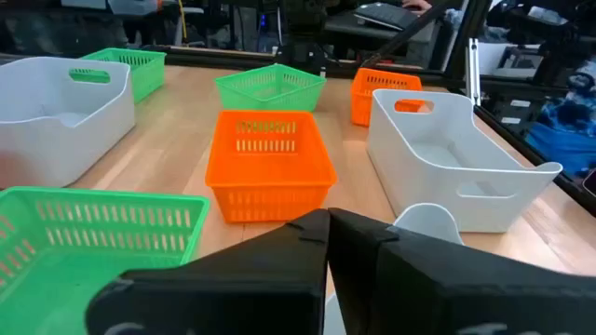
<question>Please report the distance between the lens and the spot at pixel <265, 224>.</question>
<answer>approx. 28.5 cm</answer>
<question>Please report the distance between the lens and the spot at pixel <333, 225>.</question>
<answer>approx. 9.0 cm</answer>
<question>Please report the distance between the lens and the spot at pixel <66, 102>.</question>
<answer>approx. 44.1 cm</answer>
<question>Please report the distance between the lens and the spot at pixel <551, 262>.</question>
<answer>approx. 27.7 cm</answer>
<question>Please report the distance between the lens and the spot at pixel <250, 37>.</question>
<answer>approx. 278.2 cm</answer>
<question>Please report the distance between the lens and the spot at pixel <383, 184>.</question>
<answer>approx. 37.1 cm</answer>
